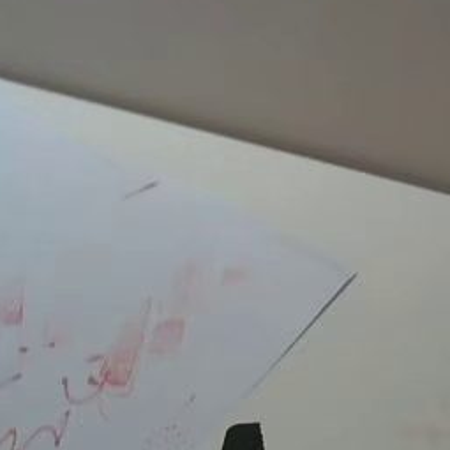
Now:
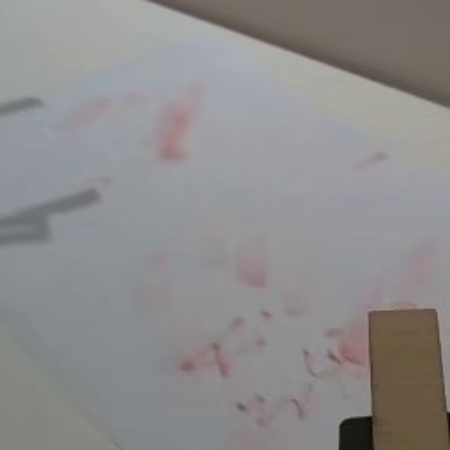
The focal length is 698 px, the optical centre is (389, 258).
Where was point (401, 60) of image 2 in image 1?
[170, 95]
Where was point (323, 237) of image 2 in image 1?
[87, 268]
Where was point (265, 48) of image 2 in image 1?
[32, 93]
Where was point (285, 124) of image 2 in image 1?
[49, 164]
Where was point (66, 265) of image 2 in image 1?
out of view
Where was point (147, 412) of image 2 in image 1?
out of view
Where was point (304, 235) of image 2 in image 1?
[66, 268]
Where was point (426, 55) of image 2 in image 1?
[193, 87]
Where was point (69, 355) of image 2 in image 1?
out of view
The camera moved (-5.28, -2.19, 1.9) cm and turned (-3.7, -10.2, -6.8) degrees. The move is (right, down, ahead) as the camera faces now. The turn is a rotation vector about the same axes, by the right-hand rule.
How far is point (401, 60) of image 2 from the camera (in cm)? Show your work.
Same point in image 1: (170, 95)
Lens distortion: small
Corrected for the turn = (170, 95) rotated by (3.7, 10.2, 6.8) degrees = (320, 36)
Shift in x = 320 - 401 = -81 px
Pixels from centre = 320 - 389 = -69 px
Depth = (focal length * move right - pixels from centre * move ahead) / shift = (698 * (-5.28) - (-69) * 1.9) / (-81) = (-3685.44 - (-131.1)) / (-81) = -3554.34 / (-81) = 43.9 cm
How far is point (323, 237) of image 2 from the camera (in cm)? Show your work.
Same point in image 1: (87, 268)
Lens distortion: small
Corrected for the turn = (87, 268) rotated by (3.7, 10.2, 6.8) degrees = (228, 197)
Shift in x = 228 - 323 = -95 px
Pixels from centre = 228 - 389 = -161 px
Depth = (focal length * move right - pixels from centre * move ahead) / shift = (698 * (-5.28) - (-161) * 1.9) / (-95) = (-3685.44 - (-305.9)) / (-95) = -3379.54 / (-95) = 35.6 cm
